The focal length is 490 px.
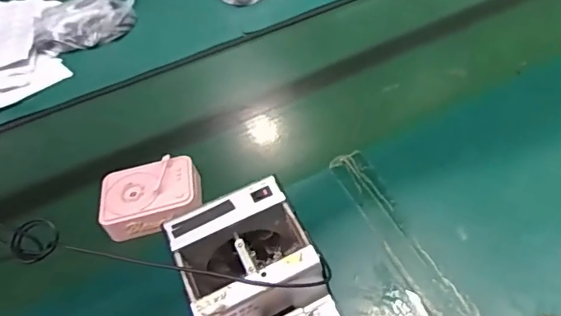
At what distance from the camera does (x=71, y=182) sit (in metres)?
0.831

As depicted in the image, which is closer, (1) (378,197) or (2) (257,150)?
(1) (378,197)

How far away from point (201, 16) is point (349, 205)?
0.615 meters

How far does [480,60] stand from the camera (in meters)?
0.818

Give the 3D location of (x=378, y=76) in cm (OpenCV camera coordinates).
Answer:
(17.9, -14.4, 86.4)

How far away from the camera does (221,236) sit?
1.696 feet

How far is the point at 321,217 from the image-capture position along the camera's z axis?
2.222 feet

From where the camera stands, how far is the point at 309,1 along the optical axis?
116.5cm

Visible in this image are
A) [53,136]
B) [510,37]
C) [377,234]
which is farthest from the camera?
[53,136]

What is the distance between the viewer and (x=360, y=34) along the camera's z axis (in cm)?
116.5

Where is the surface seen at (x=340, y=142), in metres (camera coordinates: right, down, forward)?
(0.105, -0.025, 0.813)

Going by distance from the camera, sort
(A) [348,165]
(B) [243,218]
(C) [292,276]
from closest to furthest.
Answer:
(C) [292,276]
(B) [243,218]
(A) [348,165]

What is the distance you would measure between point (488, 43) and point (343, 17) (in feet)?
1.294

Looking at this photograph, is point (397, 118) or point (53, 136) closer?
point (397, 118)

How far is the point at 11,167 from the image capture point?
3.035 feet

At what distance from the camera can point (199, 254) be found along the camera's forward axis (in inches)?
20.30

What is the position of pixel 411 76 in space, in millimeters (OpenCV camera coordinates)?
(235, -144, 848)

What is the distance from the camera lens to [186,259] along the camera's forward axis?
1.665ft

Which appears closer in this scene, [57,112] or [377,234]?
[377,234]

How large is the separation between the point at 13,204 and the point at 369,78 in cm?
59.5

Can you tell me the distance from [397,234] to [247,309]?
0.814 feet

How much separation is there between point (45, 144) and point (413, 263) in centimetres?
68.7

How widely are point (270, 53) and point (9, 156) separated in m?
0.509
